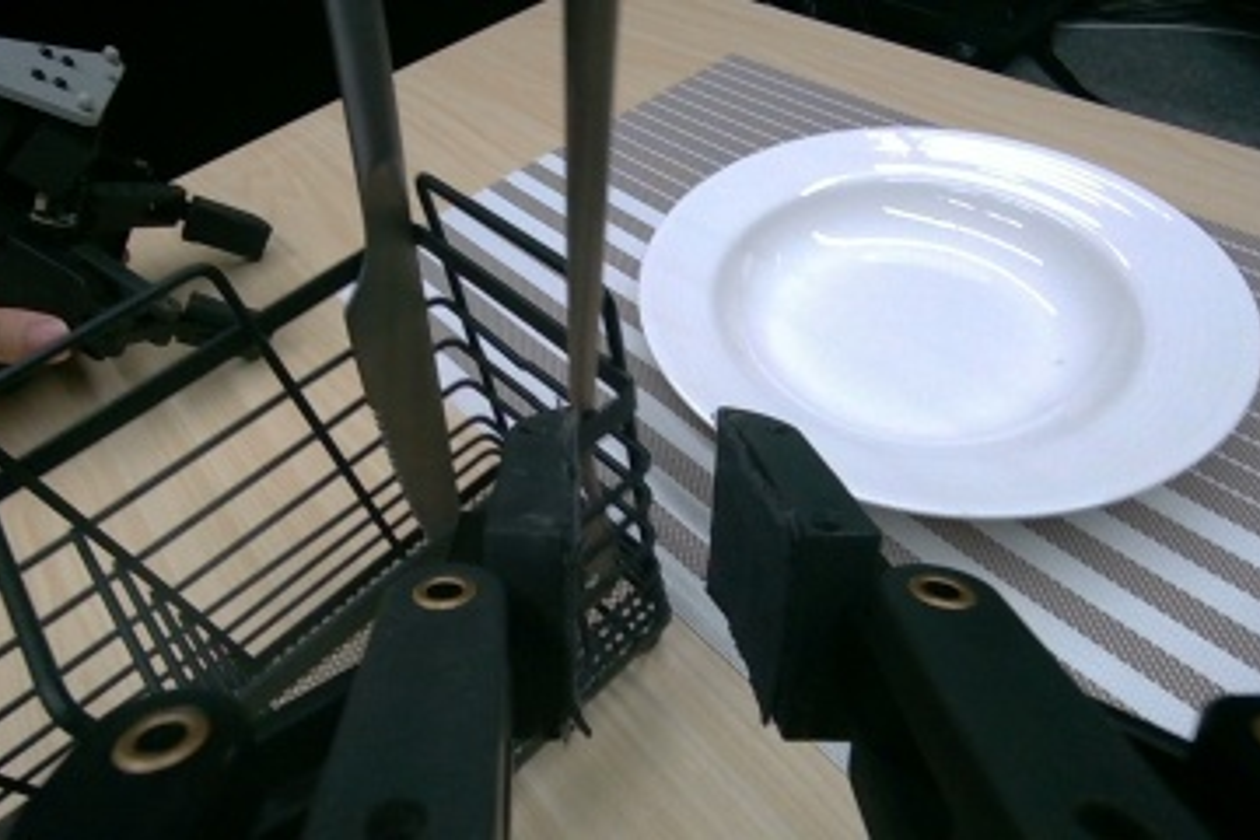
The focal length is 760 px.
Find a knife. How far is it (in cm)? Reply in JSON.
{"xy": [383, 313], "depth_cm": 18.1}
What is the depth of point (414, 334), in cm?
18.6
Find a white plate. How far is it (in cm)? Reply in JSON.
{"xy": [932, 292], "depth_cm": 31.5}
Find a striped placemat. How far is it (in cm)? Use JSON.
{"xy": [1167, 586], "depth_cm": 23.3}
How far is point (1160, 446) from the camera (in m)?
0.23
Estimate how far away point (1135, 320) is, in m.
0.27
